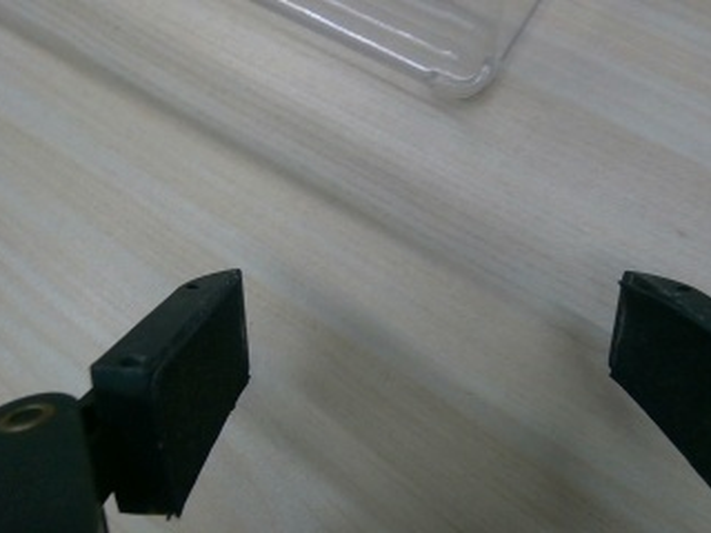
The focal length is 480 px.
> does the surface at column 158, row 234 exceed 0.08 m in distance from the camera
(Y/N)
Y
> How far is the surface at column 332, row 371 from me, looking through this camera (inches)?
about 4.7 in
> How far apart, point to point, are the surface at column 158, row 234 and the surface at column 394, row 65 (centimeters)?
about 7.9 cm
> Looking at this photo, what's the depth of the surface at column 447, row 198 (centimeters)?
about 12.2 cm
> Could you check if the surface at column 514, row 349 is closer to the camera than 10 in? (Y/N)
Y
